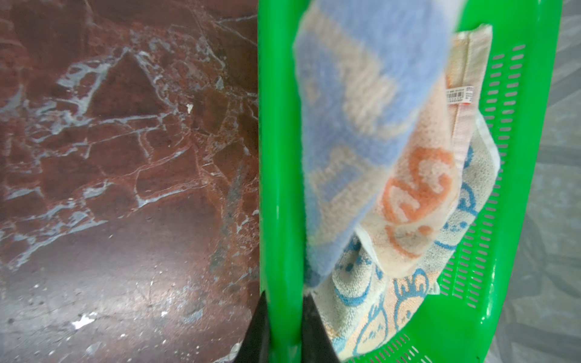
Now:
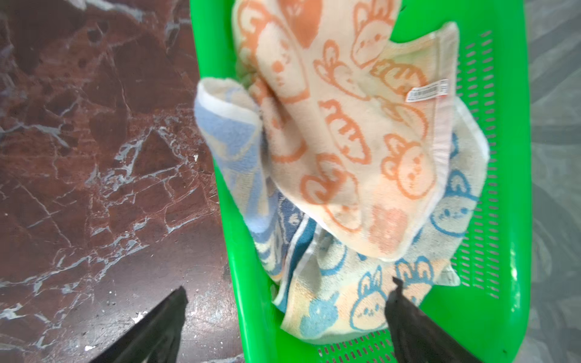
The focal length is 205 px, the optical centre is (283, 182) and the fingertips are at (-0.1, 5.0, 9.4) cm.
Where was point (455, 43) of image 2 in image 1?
[486, 50]
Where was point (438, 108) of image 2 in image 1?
[459, 116]
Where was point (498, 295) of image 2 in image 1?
[475, 305]
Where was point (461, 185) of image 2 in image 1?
[466, 199]
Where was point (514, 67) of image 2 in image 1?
[538, 88]
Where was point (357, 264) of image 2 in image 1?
[376, 285]
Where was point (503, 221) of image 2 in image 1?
[494, 239]
